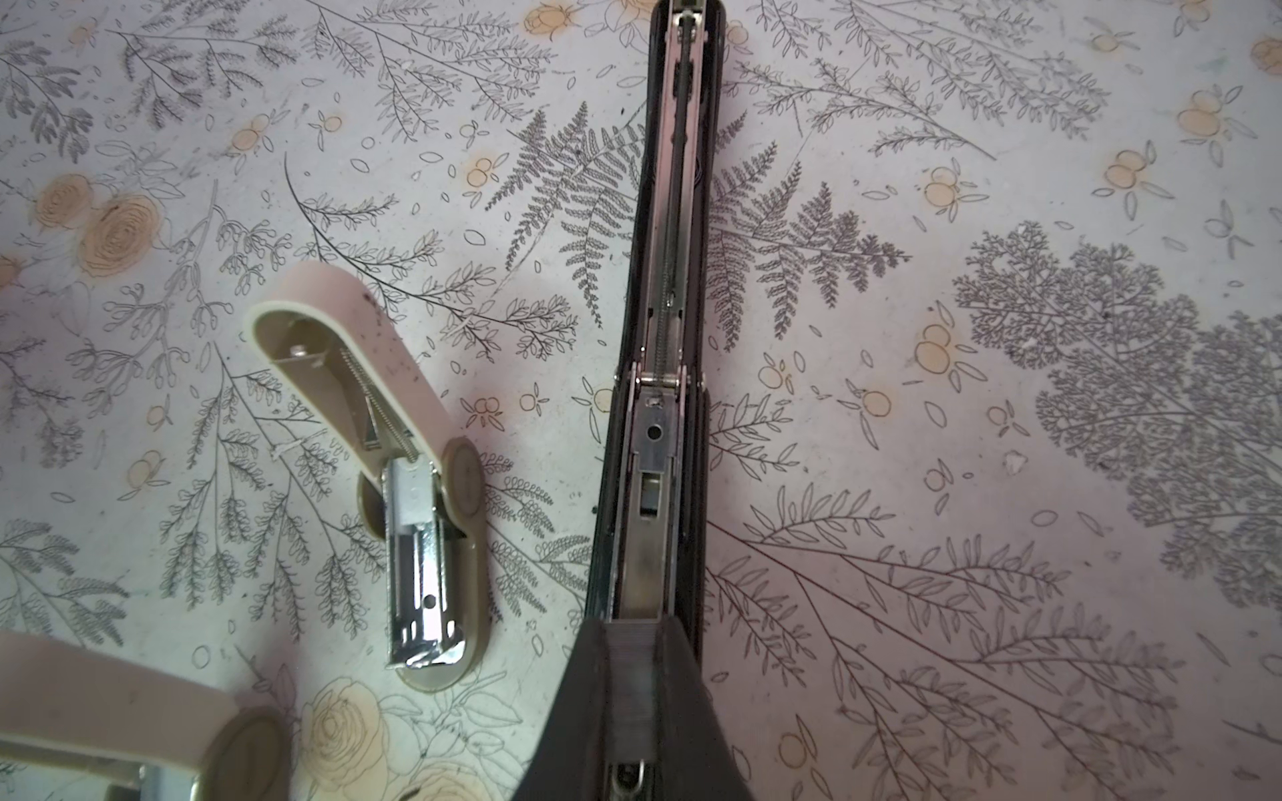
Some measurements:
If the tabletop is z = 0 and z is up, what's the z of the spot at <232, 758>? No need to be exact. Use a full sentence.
The spot at <232, 758> is 2 centimeters above the tabletop.
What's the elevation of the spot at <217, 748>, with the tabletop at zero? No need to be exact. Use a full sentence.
Relative to the tabletop, the height of the spot at <217, 748> is 2 centimeters.
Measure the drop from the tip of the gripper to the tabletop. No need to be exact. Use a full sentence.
The fingertips are 4 centimeters off the tabletop.
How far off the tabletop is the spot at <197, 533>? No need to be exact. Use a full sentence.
Measured up from the tabletop, the spot at <197, 533> is at 0 centimeters.
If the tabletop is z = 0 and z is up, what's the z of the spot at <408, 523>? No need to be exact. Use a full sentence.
The spot at <408, 523> is 2 centimeters above the tabletop.
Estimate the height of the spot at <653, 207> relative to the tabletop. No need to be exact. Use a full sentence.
Measured up from the tabletop, the spot at <653, 207> is at 3 centimeters.
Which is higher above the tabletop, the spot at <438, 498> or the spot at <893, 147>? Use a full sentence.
The one that's higher is the spot at <438, 498>.
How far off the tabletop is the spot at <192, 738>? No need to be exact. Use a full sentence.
Measured up from the tabletop, the spot at <192, 738> is at 3 centimeters.
